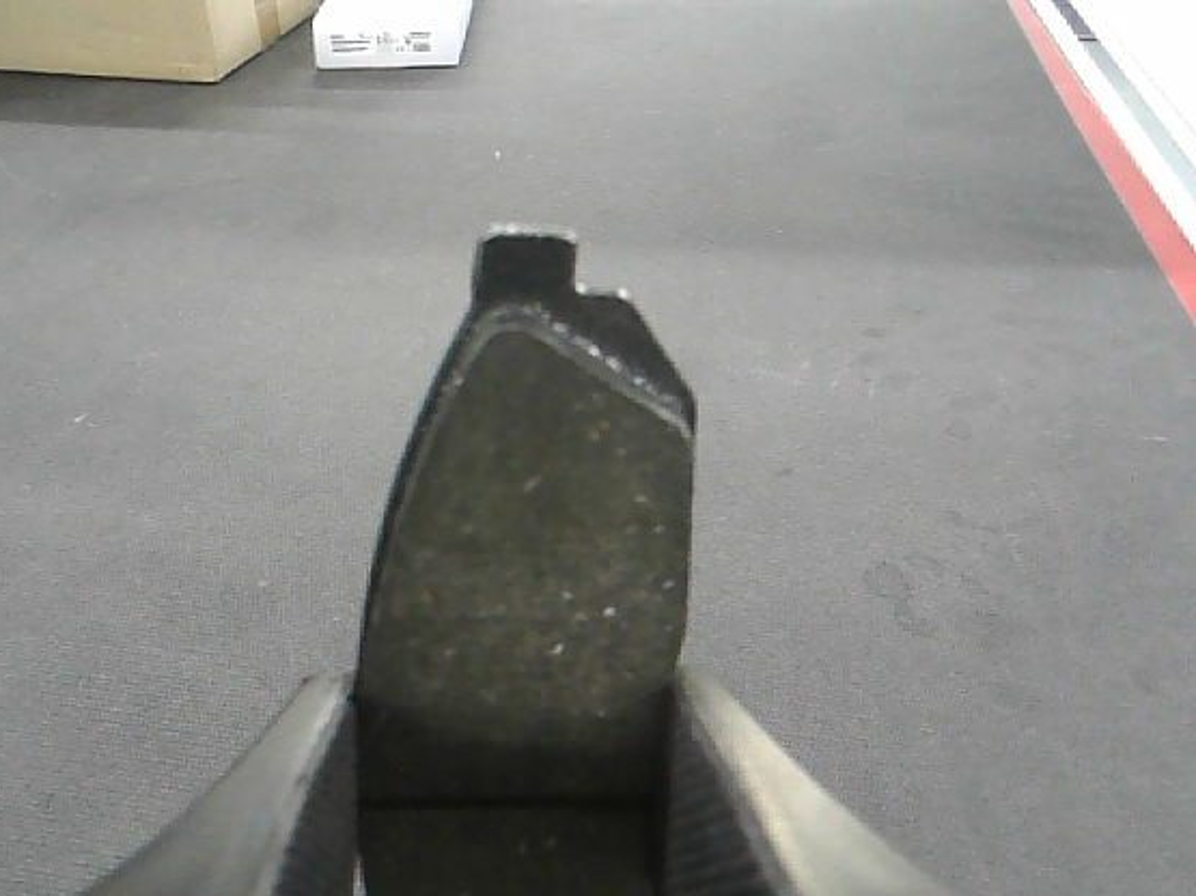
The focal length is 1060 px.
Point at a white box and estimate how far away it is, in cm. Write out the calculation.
Pixel: (360, 33)
Opposite edges: (313, 34), (464, 34)
Size in pixels = 464 − 313 = 151 px
Actual size ≈ 14.3 cm
Depth = focal length × actual size ÷ size in pixels = 1060 × 14.3 ÷ 151 = 100.4 cm
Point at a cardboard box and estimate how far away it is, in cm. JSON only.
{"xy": [192, 42], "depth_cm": 99.5}
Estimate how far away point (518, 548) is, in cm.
11.7
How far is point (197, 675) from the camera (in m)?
0.434
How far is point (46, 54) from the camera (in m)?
1.036
